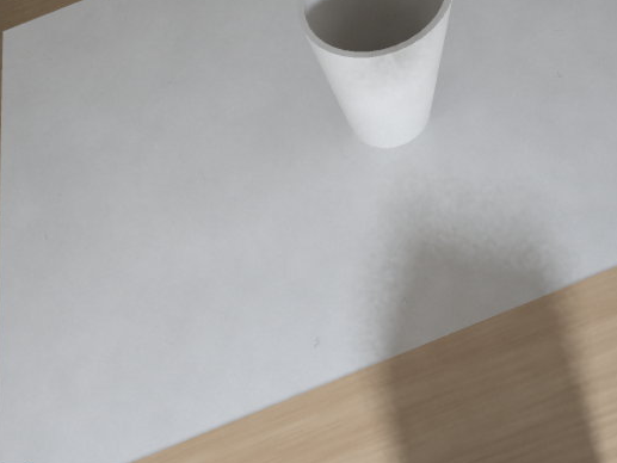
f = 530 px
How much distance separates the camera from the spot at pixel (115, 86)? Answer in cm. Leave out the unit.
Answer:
37.6
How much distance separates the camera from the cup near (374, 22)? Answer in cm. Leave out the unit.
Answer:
28.8
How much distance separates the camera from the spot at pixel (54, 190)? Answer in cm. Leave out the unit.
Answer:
35.4
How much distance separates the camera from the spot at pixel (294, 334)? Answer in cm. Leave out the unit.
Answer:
28.2
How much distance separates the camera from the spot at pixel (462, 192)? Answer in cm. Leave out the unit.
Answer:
29.1
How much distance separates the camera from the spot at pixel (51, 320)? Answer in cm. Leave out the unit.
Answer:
31.7
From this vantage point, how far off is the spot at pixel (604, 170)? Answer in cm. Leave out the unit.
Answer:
28.0
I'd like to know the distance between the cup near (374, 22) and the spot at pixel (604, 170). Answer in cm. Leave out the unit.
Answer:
14.1
